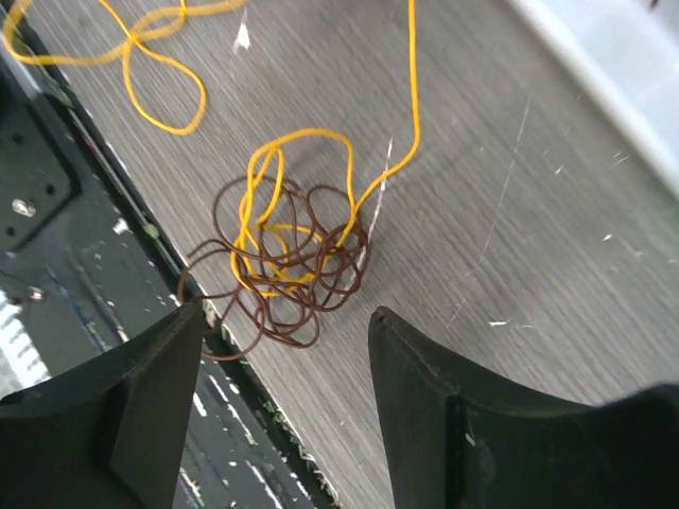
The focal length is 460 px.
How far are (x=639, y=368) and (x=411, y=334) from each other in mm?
143

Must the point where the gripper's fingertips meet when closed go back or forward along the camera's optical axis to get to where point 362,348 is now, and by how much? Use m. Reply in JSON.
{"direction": "forward", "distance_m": 0.081}

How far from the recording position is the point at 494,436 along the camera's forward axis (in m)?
0.06

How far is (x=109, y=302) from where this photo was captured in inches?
10.11

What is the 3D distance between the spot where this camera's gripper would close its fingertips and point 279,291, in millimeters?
79

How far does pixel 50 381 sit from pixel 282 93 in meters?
0.19

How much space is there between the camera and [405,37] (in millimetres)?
220

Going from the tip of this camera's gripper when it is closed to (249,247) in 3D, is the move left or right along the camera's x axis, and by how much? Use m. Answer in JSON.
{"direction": "left", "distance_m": 0.028}

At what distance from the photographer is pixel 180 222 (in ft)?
0.81

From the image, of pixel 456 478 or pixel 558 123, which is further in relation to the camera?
pixel 558 123

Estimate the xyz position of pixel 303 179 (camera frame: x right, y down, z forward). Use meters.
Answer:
(-0.018, -0.038, 0.232)

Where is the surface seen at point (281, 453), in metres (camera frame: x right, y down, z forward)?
(-0.031, 0.106, 0.240)

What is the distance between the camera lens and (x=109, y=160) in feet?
0.86

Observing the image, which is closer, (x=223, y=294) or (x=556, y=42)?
(x=556, y=42)

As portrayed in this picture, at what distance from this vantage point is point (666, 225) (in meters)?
0.20

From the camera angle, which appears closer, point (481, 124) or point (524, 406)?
point (524, 406)

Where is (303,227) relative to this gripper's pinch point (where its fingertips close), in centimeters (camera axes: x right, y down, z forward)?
(0.1, -3.3, 8.1)

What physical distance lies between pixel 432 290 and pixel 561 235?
0.195 ft

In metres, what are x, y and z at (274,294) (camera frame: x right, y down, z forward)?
(-0.033, 0.020, 0.229)

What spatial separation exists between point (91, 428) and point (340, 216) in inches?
6.80

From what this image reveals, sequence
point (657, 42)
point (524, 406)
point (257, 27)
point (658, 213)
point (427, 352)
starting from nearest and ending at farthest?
point (524, 406) → point (427, 352) → point (657, 42) → point (658, 213) → point (257, 27)

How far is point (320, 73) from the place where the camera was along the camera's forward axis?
0.23m

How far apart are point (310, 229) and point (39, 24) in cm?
21.6

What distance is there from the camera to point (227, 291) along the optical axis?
24.3cm

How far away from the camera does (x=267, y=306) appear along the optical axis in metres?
0.23

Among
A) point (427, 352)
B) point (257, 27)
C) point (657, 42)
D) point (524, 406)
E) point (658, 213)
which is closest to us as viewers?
point (524, 406)

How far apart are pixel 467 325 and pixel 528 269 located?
36 millimetres
